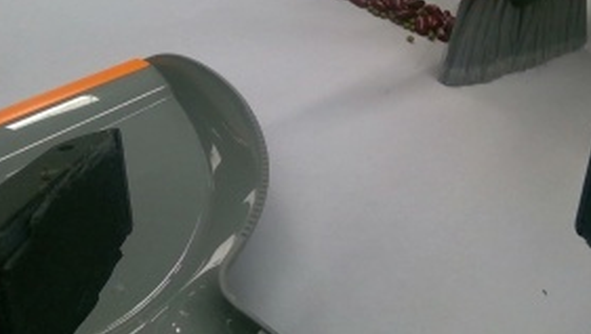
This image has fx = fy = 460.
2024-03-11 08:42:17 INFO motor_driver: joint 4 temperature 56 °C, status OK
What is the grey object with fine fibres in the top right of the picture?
A brush

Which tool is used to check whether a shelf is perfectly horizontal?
A spirit level

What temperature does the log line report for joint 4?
The log line reports 56 °C for joint 4.

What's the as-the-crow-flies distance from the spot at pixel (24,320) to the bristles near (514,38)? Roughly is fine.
31 cm.

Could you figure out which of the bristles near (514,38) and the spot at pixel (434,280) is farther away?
The bristles near (514,38).

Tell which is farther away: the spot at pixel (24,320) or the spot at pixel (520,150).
The spot at pixel (520,150).

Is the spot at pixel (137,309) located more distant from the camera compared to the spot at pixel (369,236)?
No.

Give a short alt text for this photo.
A grey dustpan with an orange edge lies on a pale surface near a brush and some dark red beans.

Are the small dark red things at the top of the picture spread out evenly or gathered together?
They are gathered together in a pile.

